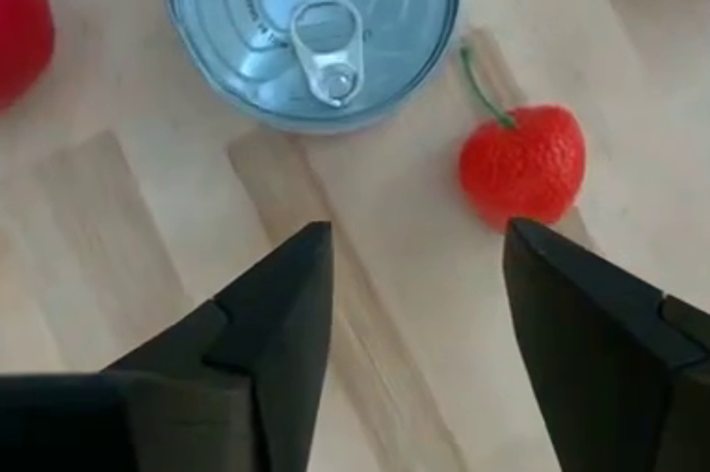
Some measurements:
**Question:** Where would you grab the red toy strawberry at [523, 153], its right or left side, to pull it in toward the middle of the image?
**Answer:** left

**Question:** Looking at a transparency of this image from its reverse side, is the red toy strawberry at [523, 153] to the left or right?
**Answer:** left

